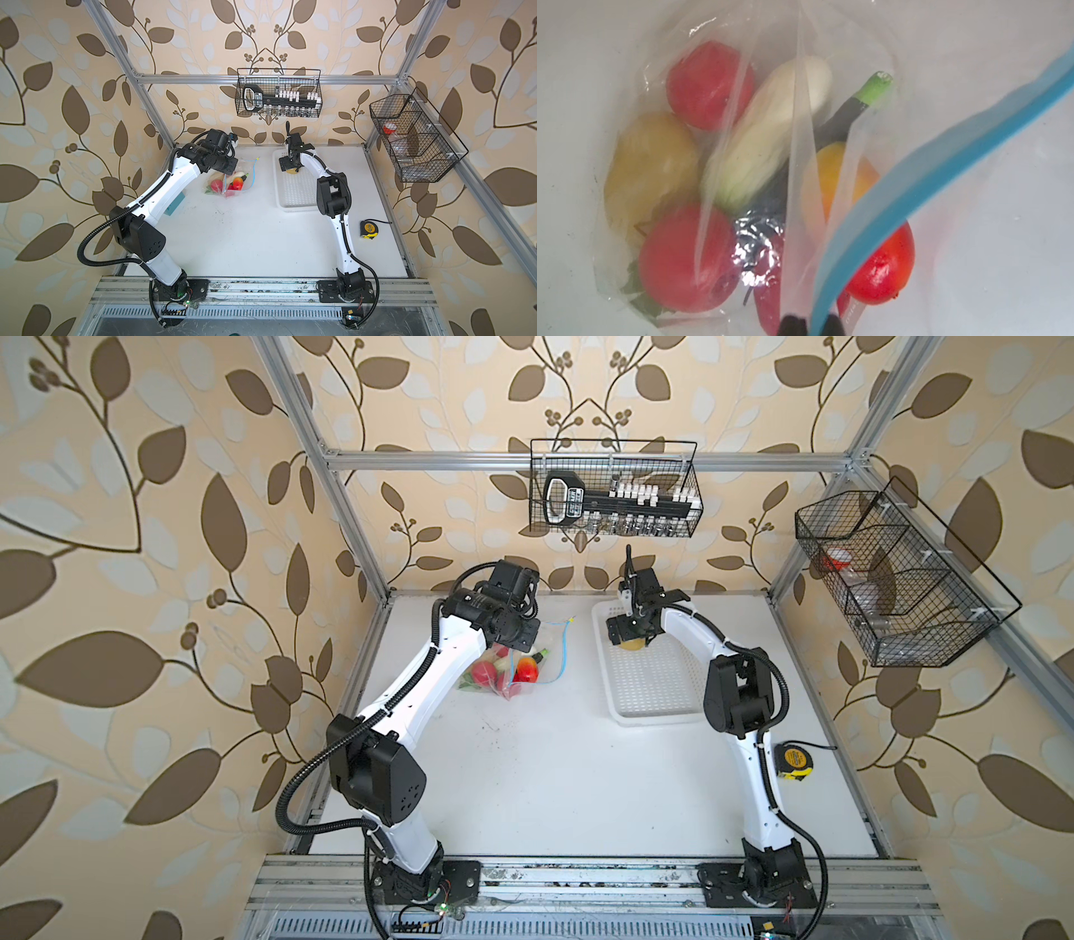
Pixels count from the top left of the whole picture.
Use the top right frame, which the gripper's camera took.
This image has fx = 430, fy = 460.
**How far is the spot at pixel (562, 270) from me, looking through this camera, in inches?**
Roughly 14.3 in.

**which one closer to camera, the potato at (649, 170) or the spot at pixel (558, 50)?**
Going with the potato at (649, 170).

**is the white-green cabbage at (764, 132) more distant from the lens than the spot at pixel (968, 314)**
no

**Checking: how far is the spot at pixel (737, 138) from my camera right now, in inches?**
Approximately 11.2 in.

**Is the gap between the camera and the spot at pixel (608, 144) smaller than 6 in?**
no

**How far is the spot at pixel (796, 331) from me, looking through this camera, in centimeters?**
9.1 cm or so.

